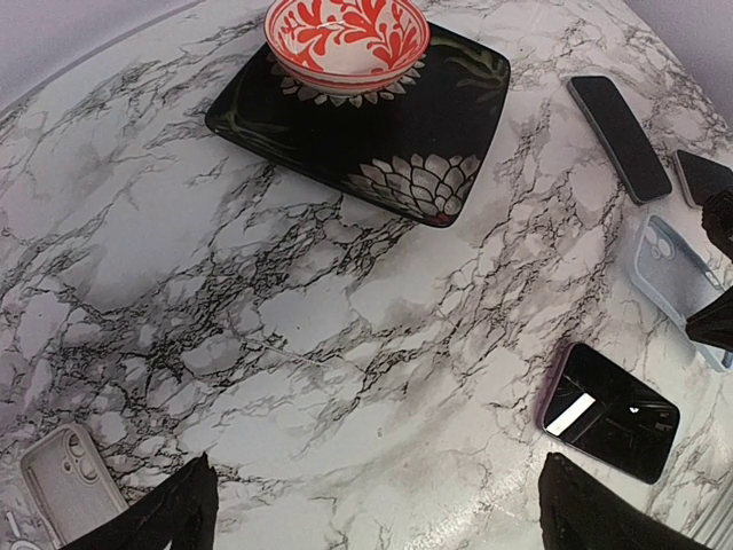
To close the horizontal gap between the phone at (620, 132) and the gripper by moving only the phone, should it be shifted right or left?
left

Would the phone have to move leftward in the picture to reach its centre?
yes

